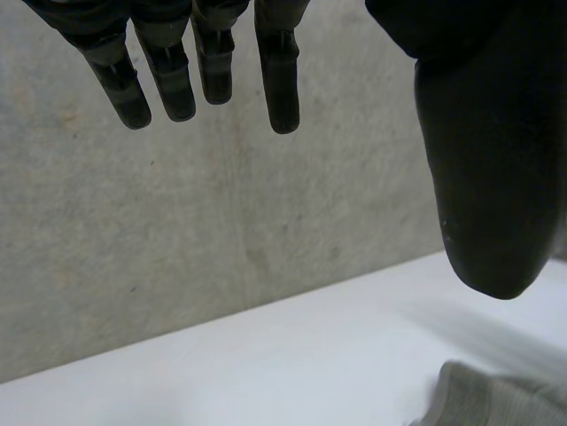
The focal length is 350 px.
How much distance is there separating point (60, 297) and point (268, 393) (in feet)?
1.256

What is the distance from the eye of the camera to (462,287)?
0.693 metres

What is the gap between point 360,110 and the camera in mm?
763

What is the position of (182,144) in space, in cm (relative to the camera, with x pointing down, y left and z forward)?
(-12.8, 18.3, 62.2)

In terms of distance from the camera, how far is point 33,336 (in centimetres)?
56.7

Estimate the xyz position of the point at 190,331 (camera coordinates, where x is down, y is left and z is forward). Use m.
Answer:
(0.217, 0.176, 0.651)

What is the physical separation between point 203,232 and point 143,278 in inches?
5.21

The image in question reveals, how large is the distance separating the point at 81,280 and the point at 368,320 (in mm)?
501

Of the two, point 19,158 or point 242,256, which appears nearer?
point 19,158

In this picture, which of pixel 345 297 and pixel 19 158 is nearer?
pixel 19 158

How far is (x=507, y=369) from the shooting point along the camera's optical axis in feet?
1.481

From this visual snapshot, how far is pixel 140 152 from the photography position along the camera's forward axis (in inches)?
23.45

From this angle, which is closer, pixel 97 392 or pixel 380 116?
pixel 97 392

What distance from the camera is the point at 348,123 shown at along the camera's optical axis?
0.755 m

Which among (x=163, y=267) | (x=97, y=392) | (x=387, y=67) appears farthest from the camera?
(x=387, y=67)

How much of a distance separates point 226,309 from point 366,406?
352 millimetres

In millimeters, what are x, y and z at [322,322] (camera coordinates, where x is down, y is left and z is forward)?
(193, -68, 630)

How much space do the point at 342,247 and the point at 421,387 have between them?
0.381m

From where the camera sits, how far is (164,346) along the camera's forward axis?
611 millimetres

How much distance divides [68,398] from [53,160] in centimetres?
36.1

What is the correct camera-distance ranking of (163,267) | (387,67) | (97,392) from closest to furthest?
(97,392) < (163,267) < (387,67)

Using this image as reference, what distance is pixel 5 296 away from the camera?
1.788 ft

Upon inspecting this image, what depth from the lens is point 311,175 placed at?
0.735 m
